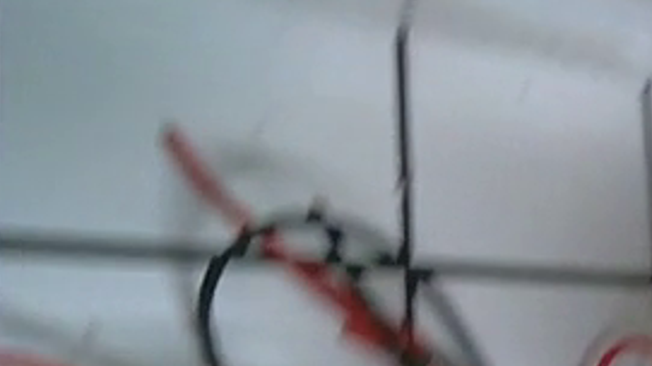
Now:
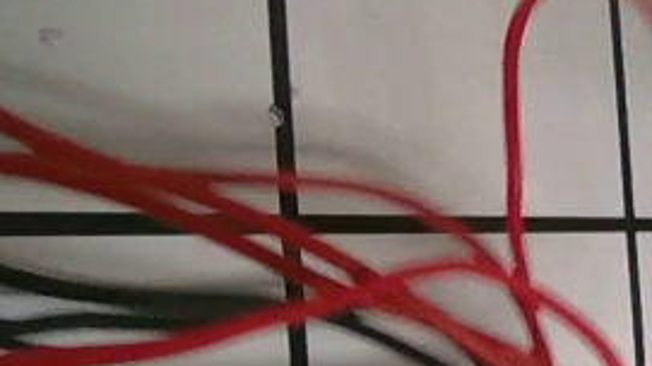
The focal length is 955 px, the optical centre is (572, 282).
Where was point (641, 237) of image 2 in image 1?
out of view
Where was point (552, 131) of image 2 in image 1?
[599, 209]
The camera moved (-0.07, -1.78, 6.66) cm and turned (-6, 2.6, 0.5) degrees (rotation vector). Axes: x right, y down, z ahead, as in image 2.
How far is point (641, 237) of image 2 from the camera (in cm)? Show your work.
Same point in image 1: out of view, so can't triangulate
Estimated depth ≈ 25.8 cm
